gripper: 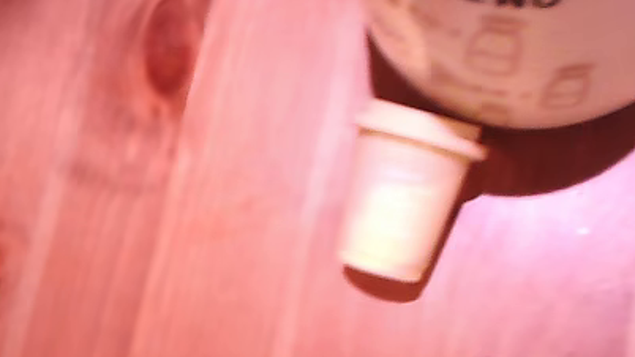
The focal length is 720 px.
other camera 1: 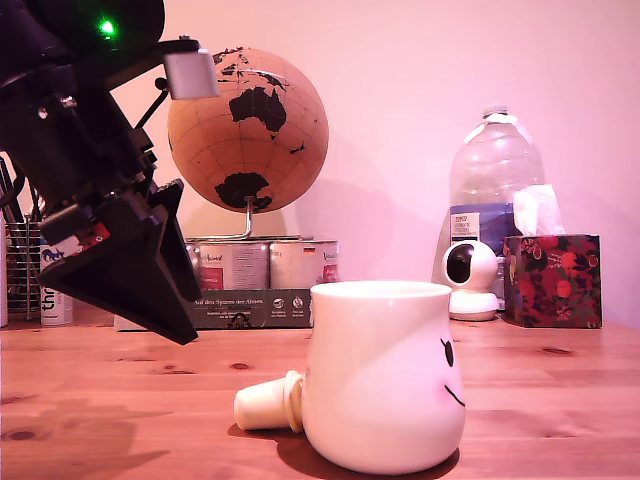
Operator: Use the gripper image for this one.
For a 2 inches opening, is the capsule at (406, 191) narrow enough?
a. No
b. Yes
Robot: b.
